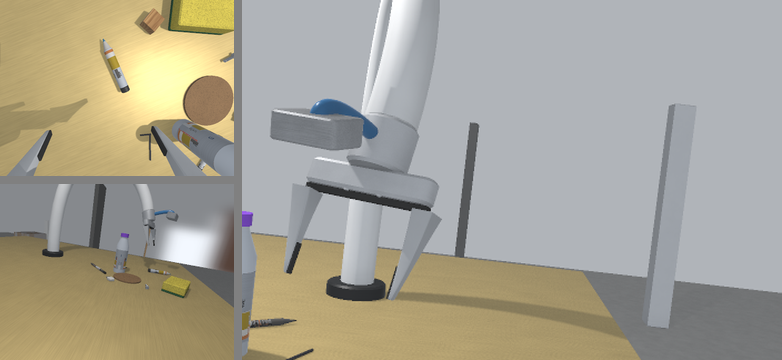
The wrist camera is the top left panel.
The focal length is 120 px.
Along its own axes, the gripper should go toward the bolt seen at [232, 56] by 24.9cm to the right and 4.5cm up.
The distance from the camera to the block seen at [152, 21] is 20.7cm.
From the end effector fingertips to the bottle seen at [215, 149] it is 16.2cm.
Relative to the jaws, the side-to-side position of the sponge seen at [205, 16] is 16.9cm to the right.
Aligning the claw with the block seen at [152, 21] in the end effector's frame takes 8.8cm to the right and 10.2cm up.
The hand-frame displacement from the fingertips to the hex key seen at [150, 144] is 10.0cm to the right, 11.8cm down and 7.8cm forward.
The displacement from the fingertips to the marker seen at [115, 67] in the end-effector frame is 2.7cm to the right, 3.1cm up and 11.3cm forward.
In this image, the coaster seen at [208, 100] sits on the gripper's right.
